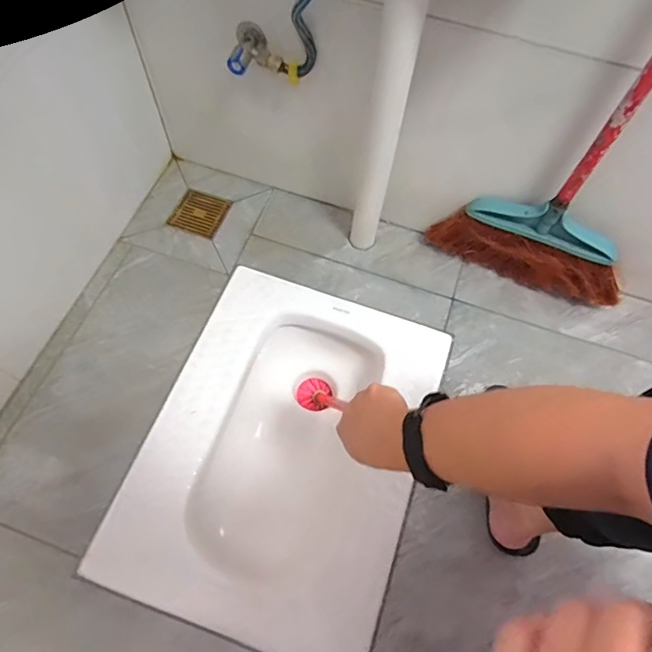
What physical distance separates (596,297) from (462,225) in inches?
10.71

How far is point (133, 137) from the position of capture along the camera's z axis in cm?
90.5

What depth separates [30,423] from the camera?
73.9cm

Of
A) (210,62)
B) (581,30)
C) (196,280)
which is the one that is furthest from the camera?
(196,280)

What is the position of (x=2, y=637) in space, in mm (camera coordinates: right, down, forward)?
(-434, 418, 630)

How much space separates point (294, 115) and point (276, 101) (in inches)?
1.54

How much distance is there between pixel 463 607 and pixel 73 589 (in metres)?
0.545

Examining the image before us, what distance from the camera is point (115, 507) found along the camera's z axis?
70.0cm

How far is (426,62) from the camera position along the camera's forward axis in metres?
0.672

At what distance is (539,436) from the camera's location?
0.285 metres

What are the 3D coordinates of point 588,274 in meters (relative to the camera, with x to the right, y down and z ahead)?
(0.445, -0.088, 0.796)

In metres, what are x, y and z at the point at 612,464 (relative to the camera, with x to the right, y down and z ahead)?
(0.152, 0.074, 0.249)

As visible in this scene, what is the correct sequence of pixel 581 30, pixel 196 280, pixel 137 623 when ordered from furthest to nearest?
pixel 196 280
pixel 137 623
pixel 581 30

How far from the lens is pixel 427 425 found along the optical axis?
38.7 centimetres

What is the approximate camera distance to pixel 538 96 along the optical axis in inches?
24.81

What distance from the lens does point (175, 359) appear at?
807 mm

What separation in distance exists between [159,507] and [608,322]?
838 mm

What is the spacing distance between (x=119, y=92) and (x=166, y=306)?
1.315 ft

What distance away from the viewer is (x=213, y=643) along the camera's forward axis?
24.77 inches

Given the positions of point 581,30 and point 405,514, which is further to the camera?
point 405,514

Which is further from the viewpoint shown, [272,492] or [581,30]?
[272,492]

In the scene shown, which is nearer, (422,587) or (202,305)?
(422,587)

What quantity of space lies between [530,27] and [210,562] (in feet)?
2.727
